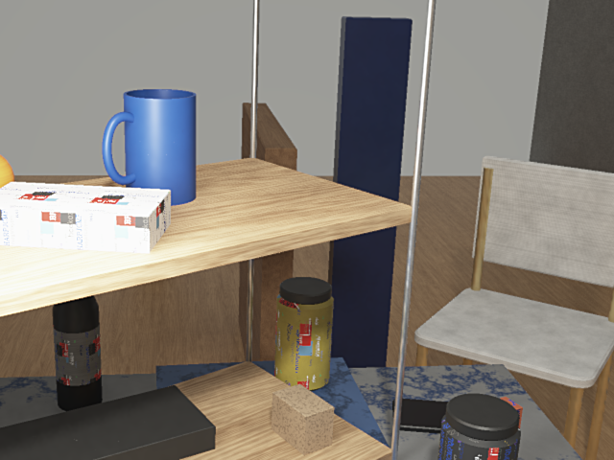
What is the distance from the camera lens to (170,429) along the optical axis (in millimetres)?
954

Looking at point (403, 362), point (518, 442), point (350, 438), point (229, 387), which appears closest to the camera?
point (518, 442)

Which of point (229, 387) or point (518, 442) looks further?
point (229, 387)

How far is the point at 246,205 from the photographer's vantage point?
881mm

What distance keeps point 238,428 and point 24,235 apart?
42.7 cm

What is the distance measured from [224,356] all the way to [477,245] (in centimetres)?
105.6

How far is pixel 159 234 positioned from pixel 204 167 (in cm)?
30.6

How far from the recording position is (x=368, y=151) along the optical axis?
8.599ft

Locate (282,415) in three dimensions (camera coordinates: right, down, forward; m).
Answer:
(-0.030, 0.228, 0.999)

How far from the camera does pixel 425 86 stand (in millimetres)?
859

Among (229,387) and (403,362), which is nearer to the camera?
(403,362)

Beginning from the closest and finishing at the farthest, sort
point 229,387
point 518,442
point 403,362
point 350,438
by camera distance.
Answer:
point 518,442, point 403,362, point 350,438, point 229,387

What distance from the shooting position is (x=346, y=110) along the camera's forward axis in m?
2.570

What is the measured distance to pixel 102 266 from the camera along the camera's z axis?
681 millimetres

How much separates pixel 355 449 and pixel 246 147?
190.0cm

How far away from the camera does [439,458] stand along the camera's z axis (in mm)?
869

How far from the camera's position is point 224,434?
1.010 m

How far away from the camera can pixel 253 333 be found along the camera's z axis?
254.6 cm

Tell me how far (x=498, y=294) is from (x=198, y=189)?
61.97 inches

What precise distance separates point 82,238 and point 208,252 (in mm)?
113

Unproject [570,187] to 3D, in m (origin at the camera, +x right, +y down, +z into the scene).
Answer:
(0.692, -0.112, 2.171)

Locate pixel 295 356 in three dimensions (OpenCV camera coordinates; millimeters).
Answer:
(-15, 176, 1136)
